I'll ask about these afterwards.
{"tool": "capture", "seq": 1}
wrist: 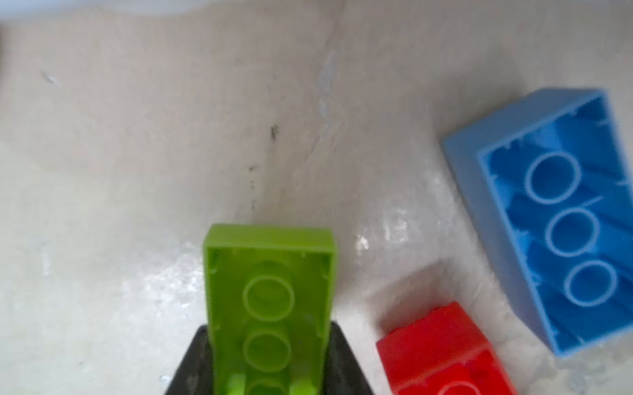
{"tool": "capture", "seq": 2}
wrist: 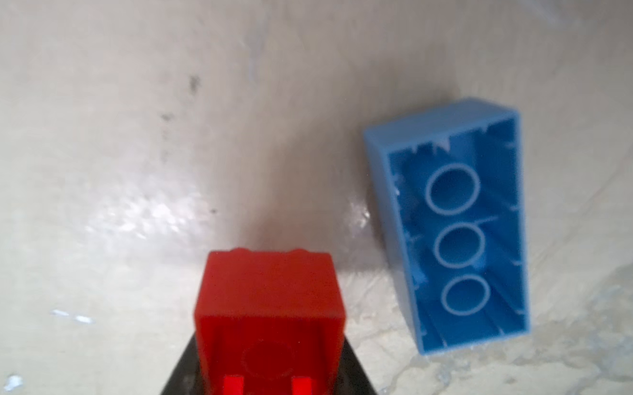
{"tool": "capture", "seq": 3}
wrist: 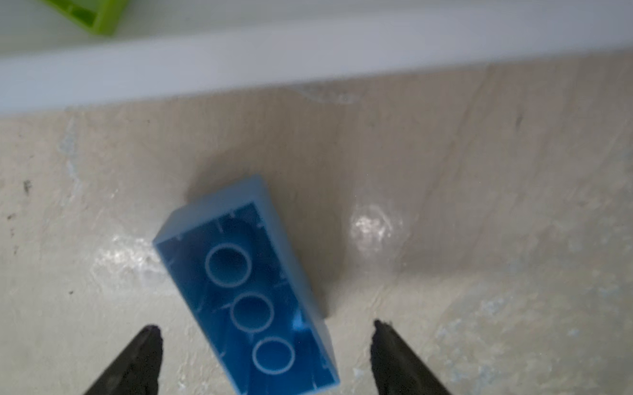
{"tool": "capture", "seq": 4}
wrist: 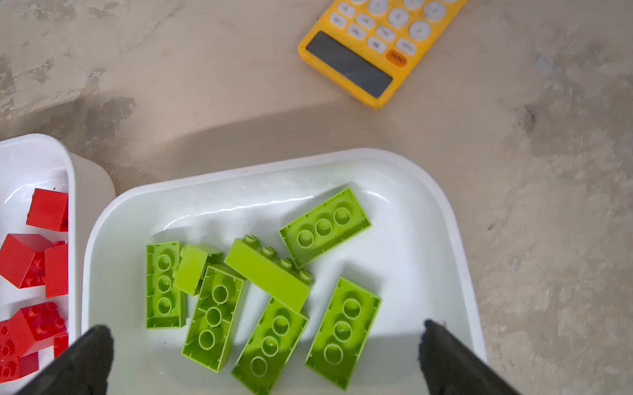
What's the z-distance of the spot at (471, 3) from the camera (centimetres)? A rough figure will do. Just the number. 27
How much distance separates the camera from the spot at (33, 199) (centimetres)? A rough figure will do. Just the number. 26
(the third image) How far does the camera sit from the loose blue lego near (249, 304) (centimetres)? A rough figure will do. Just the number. 10
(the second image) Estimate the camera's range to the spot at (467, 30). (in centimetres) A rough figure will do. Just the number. 9
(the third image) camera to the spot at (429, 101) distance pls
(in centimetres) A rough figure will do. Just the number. 10
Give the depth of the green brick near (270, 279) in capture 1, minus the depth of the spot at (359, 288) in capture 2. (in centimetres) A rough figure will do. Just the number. -4
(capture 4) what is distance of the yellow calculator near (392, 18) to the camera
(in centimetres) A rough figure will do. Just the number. 26
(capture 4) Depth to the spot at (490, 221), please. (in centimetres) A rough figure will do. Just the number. 26
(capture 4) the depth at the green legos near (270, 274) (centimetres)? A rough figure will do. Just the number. 23
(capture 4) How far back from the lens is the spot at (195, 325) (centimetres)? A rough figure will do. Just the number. 25
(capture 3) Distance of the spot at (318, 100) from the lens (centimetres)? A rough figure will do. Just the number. 10
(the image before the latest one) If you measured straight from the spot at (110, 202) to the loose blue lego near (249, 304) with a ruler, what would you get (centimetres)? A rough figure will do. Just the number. 6
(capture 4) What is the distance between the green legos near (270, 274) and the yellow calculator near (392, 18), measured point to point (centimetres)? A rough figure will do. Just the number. 21
